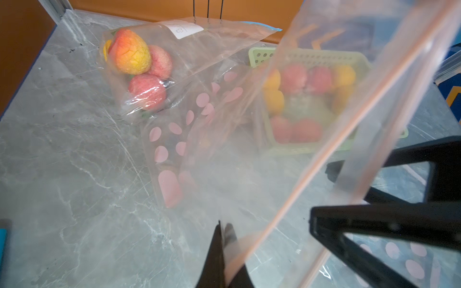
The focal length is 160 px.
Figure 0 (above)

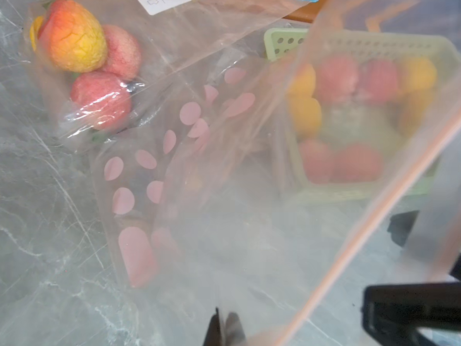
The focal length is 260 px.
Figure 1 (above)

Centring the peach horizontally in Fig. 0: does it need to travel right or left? Right.
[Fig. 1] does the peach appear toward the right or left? Left.
